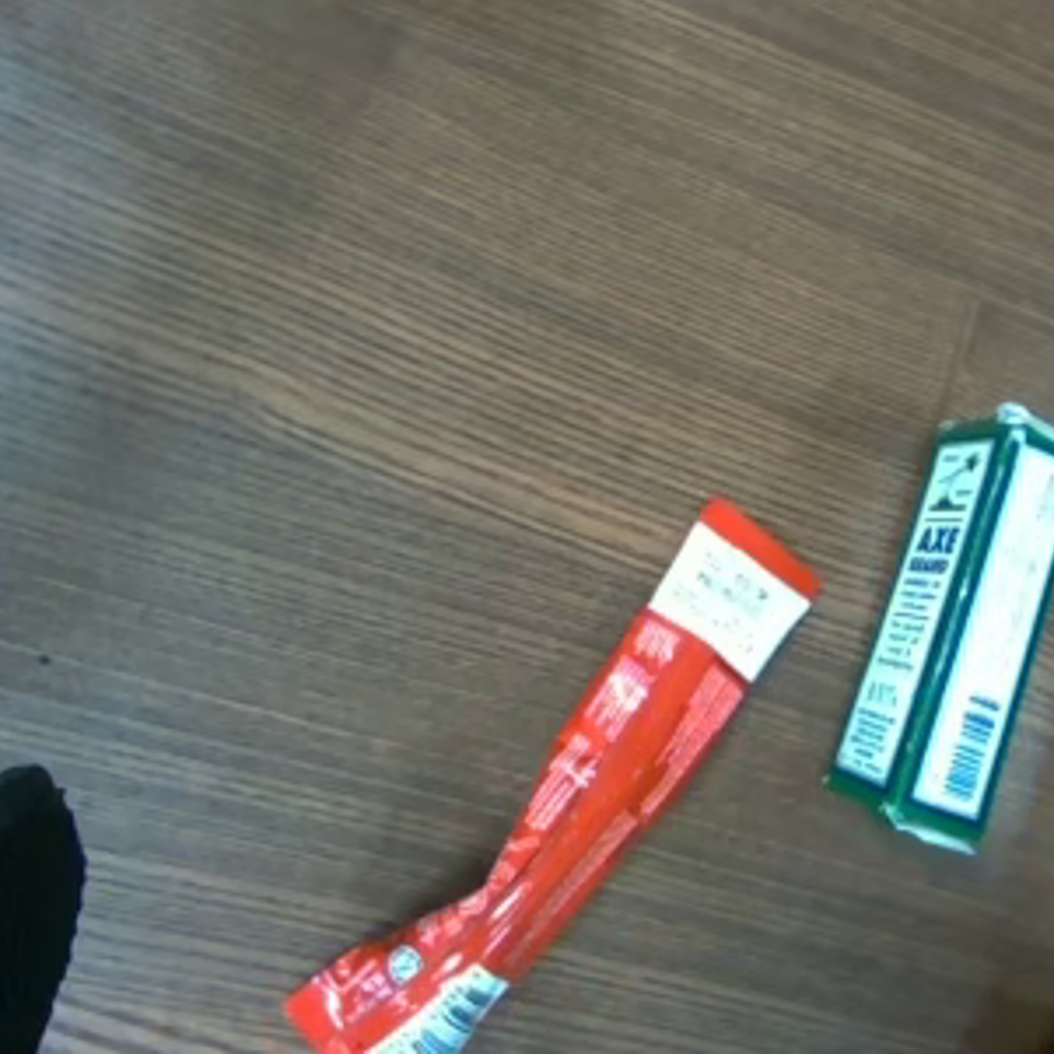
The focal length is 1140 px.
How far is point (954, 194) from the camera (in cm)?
30.6
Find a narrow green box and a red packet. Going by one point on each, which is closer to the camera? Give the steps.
Narrow green box: pixel (999, 505), depth: about 26.3 cm
Red packet: pixel (400, 999), depth: about 23.8 cm
Comparison: 23.8 < 26.3
Closer to the camera: red packet
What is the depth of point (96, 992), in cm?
23.1
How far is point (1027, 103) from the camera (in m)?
0.316
